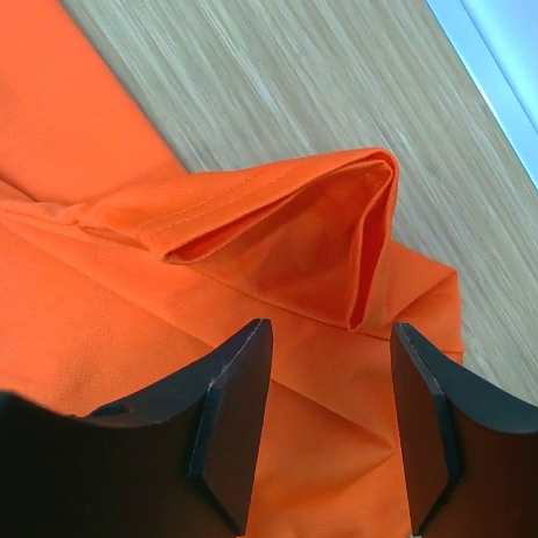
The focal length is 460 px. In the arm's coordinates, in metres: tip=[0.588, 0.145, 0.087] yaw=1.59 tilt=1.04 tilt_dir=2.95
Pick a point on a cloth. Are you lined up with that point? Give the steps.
Cloth: pixel (116, 263)
Where the gripper would land, going straight down: (289, 335)
Error right in the picture ≈ -0.070 m
Error up in the picture ≈ 0.028 m
Picture right, in the arm's axes = (cos(yaw), sin(yaw)) = (cos(1.59), sin(1.59)) = (-0.019, 1.000)
Picture up, in the arm's axes = (-sin(yaw), cos(yaw)) = (-1.000, -0.019)
Move = error right × picture right + error up × picture up = -0.070 × (-0.019, 1.000) + 0.028 × (-1.000, -0.019) = (-0.027, -0.071) m
Goal = tip + move = (0.588, 0.145) + (-0.027, -0.071) = (0.561, 0.074) m
Length of the move = √((-0.027)² + (-0.071)²) = 0.076 m
Lined up (within 0.02 m)? 0.076 ≥ 0.02, so no
